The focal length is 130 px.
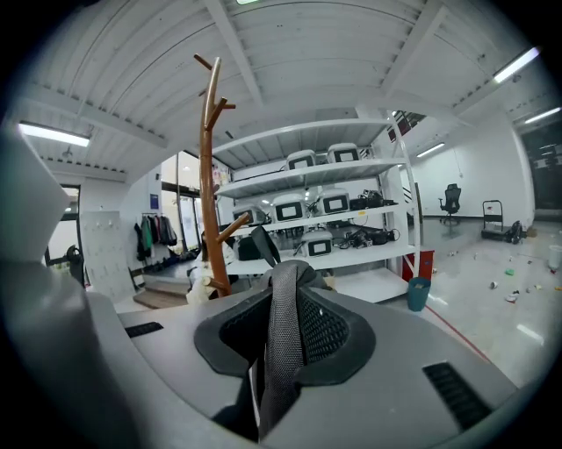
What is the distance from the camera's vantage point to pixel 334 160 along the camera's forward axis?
1095 millimetres

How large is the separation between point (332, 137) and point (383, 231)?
1179 millimetres

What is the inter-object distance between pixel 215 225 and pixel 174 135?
2.681m

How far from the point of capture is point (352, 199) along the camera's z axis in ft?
4.137

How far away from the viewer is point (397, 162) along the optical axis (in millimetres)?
918

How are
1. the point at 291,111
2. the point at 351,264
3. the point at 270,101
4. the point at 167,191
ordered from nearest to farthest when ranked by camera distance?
the point at 351,264, the point at 270,101, the point at 291,111, the point at 167,191

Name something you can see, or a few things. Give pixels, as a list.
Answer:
- mesh strap [283,306]

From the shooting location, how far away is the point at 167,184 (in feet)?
11.977

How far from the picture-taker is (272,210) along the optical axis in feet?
3.884

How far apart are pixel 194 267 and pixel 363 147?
2673 millimetres

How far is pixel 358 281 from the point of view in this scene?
4.513 ft

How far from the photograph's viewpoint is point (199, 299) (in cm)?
101.3

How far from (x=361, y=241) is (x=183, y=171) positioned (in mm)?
6516

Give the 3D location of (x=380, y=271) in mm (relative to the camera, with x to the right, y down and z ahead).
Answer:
(1239, 627, 1460)

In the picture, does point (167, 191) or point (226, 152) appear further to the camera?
point (167, 191)

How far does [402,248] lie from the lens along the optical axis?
1.004 m

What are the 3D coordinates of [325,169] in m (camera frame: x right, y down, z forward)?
(0.321, -0.438, 1.008)

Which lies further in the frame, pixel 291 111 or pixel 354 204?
pixel 291 111
